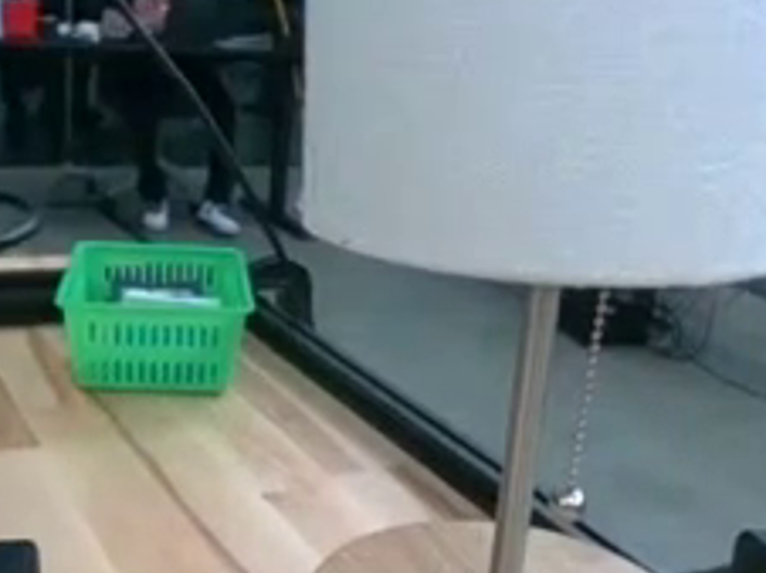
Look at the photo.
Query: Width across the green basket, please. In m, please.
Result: ~0.101 metres.
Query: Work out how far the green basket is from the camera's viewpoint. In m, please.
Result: ~0.642 metres.
